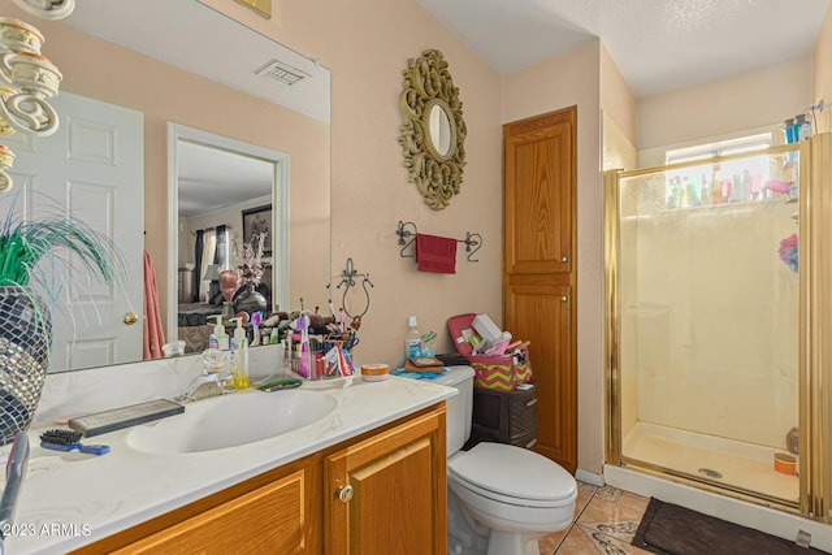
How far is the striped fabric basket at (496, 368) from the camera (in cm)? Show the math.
Opposite edges: (474, 374), (531, 369)
Physical span: about 29.9 cm
Span in the image = sqrt((531 - 474)^2 + (374 - 369)^2) = 57 px
Focal length: about 410 px
Distance = focal length * physical span / span in the image = 410 * 29.9 / 57 = 215.1 cm
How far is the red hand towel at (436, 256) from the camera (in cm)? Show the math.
Opposite edges: (414, 253), (456, 253)
Physical span: about 21.1 cm
Span in the image = 456 - 414 = 42 px
Distance = focal length * physical span / span in the image = 410 * 21.1 / 42 = 206.0 cm
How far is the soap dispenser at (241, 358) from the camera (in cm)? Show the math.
Opposite edges: (239, 317), (240, 390)
Physical span: about 22.8 cm
Span in the image = sqrt((240 - 239)^2 + (390 - 317)^2) = 73 px
Distance = focal length * physical span / span in the image = 410 * 22.8 / 73 = 128.1 cm
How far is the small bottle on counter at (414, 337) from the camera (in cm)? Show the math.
Opposite edges: (414, 315), (412, 359)
Physical span: about 21.2 cm
Span in the image = sqrt((414 - 412)^2 + (359 - 315)^2) = 44 px
Distance = focal length * physical span / span in the image = 410 * 21.2 / 44 = 197.5 cm
